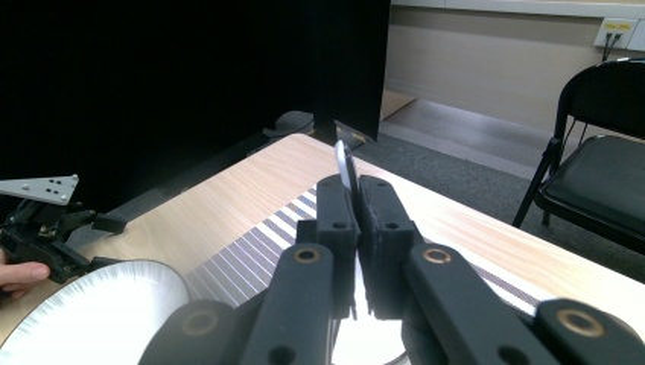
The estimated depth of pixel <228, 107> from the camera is 150.1 cm.
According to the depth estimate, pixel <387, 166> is 165.6 cm from the camera.
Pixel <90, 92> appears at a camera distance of 110.7 cm.
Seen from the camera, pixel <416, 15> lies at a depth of 149.0 cm.
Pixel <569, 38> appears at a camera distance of 113.3 cm.
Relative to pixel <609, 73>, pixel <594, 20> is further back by 46.5 cm.
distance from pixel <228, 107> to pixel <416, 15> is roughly 94.4 cm
